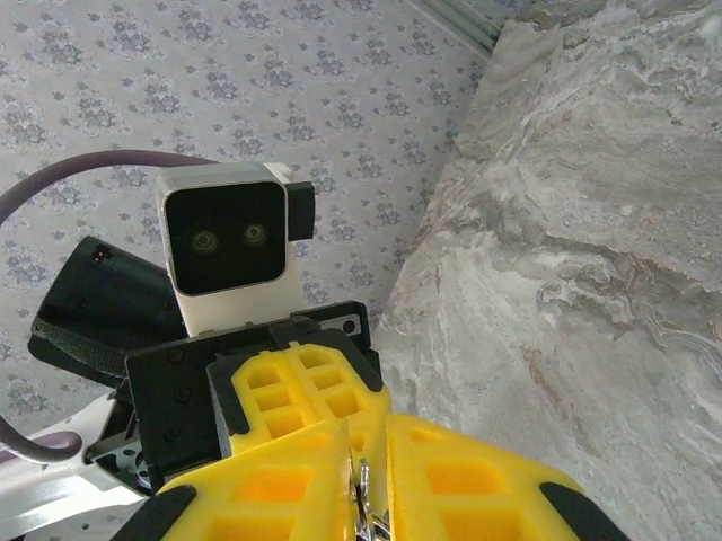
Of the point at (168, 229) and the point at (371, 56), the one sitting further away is the point at (371, 56).
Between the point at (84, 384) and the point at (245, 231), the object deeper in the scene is the point at (84, 384).
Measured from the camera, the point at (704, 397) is 27.6 centimeters away.
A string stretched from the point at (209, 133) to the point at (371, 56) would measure 29.4 centimeters.
